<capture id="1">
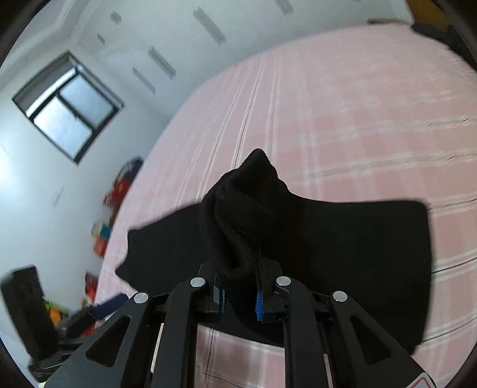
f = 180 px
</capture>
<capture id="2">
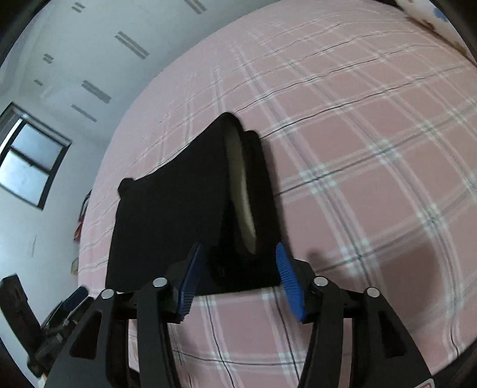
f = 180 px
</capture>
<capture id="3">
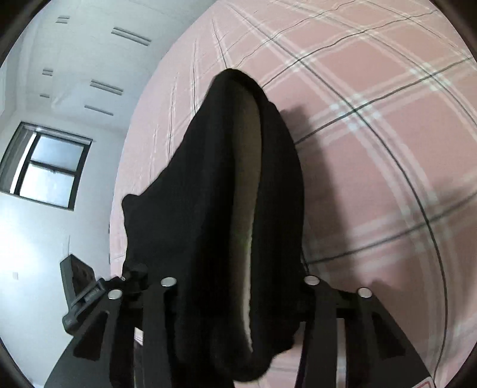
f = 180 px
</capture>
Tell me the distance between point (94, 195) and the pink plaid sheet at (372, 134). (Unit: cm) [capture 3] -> Roughly 289.7 centimeters in a straight line.
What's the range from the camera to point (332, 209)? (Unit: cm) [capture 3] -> Its depth is about 12.9 centimeters.
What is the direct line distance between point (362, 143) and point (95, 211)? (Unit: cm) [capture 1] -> Best guess: 269.7 centimeters.
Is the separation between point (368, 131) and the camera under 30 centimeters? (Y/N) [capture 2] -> Y
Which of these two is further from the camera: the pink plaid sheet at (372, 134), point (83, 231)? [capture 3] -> Point (83, 231) is further away.
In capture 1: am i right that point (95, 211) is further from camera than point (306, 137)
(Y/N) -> Y
